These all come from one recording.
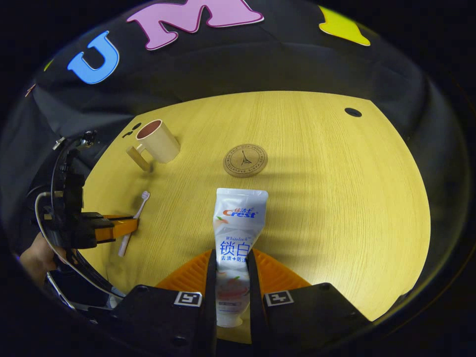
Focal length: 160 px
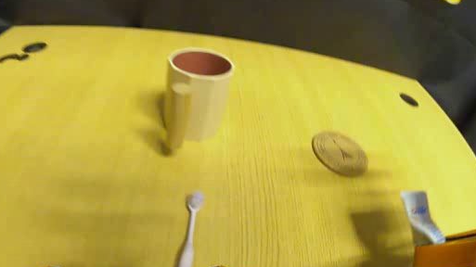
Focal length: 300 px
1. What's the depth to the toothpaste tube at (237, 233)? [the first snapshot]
12.6cm
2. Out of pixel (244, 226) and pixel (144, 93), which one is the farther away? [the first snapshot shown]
pixel (144, 93)
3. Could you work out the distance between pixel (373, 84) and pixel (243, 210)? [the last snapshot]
49.8cm
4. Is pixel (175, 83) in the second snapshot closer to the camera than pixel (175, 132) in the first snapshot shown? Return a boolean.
true
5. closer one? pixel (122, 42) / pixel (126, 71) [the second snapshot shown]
pixel (126, 71)
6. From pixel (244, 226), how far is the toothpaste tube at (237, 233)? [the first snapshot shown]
0.9cm
